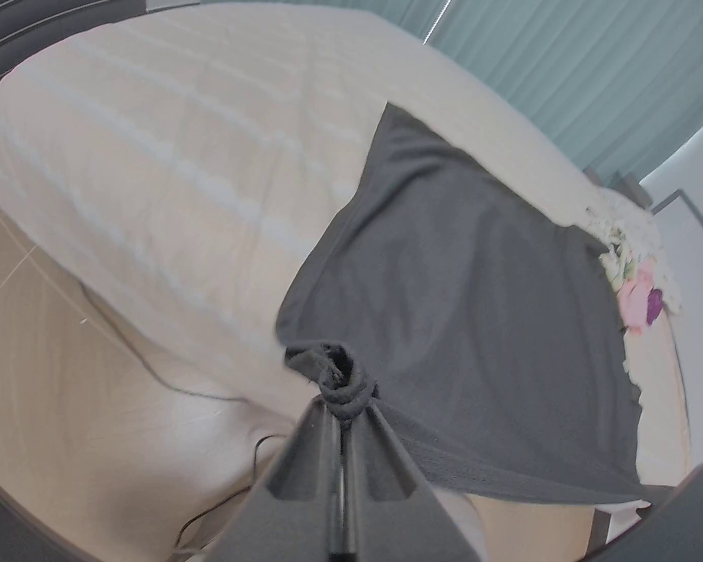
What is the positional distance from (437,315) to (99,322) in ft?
2.078

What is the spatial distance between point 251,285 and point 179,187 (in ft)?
0.298

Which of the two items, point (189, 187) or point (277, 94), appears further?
point (277, 94)

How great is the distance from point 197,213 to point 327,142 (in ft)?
0.485

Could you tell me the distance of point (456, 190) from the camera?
0.293 meters

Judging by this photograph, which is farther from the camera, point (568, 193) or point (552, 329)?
point (568, 193)

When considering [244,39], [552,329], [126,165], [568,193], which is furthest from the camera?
[568,193]

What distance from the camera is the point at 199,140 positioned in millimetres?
179

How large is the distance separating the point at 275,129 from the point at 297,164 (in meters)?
0.051

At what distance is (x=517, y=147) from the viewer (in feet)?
1.916

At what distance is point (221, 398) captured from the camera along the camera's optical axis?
1.580 ft

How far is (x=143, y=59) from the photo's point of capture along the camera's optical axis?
0.193 metres

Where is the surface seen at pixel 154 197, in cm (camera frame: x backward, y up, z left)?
(-15.4, 5.7, 14.0)

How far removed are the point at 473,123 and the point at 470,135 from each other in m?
0.102

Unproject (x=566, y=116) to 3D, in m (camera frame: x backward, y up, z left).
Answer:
(-1.153, 0.959, -1.315)

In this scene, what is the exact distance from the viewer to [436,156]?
30.6 centimetres

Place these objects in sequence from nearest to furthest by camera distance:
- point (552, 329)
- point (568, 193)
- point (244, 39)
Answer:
point (552, 329) → point (244, 39) → point (568, 193)

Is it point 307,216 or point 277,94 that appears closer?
point 307,216

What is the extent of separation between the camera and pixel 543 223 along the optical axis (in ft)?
1.265

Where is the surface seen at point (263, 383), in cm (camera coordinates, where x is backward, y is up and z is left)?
(-21.7, -9.1, 7.5)

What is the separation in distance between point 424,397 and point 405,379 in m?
0.020

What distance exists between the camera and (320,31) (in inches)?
17.42

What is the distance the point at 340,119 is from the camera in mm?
271
